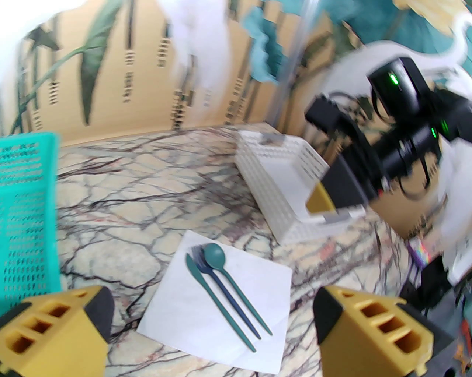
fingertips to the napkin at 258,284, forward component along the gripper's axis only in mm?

183 millimetres

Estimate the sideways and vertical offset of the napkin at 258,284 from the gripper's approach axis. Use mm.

Right: 83 millimetres, down: 227 millimetres

